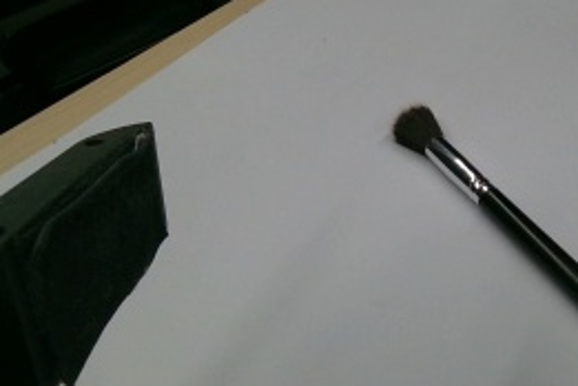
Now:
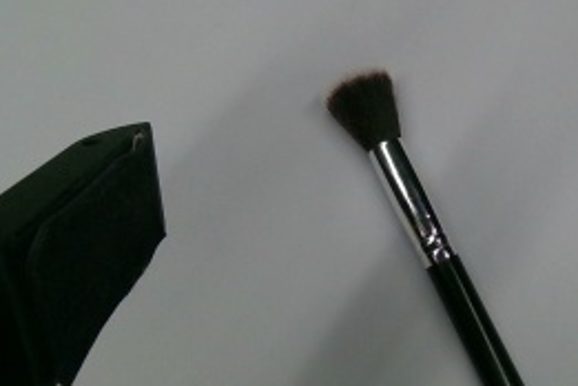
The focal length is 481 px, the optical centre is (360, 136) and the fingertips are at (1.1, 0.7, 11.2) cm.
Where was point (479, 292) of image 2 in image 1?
[523, 210]
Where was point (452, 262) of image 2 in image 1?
[493, 192]
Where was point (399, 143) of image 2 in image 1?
[442, 138]
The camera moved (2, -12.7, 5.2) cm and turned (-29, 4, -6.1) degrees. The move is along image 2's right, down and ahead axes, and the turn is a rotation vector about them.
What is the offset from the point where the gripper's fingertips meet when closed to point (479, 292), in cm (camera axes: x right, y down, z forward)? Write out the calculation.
In image 1: (523, 210)
Lens distortion: small
With the camera's turn undone = (523, 210) rotated by (29, -4, 6.1) degrees = (497, -24)
Disparity in y = -24 - 292 = -316 px
Pixels from centre = -24 - 136 = -160 px
Depth = (focal length · move down - pixels from centre · move ahead) / disparity = (481 · (-12.7) - (-160) · 5.2) / (-316) = (-6108.7 - (-832)) / (-316) = -5276.7 / (-316) = 16.7 cm
Right of the camera = (x - centre x) · depth / focal length = (479 - 360) · 16.7 / 481 = 4.1 cm
Down from the camera = (y - centre y) · depth / focal length = (292 - 136) · 16.7 / 481 = 5.4 cm
Offset = (right, down, depth) - fingertips = (4.1, 5.4, 16.7) - (1.1, 0.7, 11.2) = (3.0, 4.7, 5.5) cm
Would the fingertips close on that exact spot? no
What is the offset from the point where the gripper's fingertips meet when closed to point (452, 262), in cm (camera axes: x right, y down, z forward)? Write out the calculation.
In image 1: (493, 192)
Lens distortion: small
With the camera's turn undone = (493, 192) rotated by (29, -4, 6.1) degrees = (471, -47)
Disparity in y = -47 - 262 = -309 px
Pixels from centre = -47 - 136 = -183 px
Depth = (focal length · move down - pixels from centre · move ahead) / disparity = (481 · (-12.7) - (-183) · 5.2) / (-309) = (-6108.7 - (-951.6)) / (-309) = -5157.1 / (-309) = 16.7 cm
Right of the camera = (x - centre x) · depth / focal length = (452 - 360) · 16.7 / 481 = 3.2 cm
Down from the camera = (y - centre y) · depth / focal length = (262 - 136) · 16.7 / 481 = 4.4 cm
Offset = (right, down, depth) - fingertips = (3.2, 4.4, 16.7) - (1.1, 0.7, 11.2) = (2.1, 3.7, 5.5) cm
Would the fingertips close on that exact spot? no
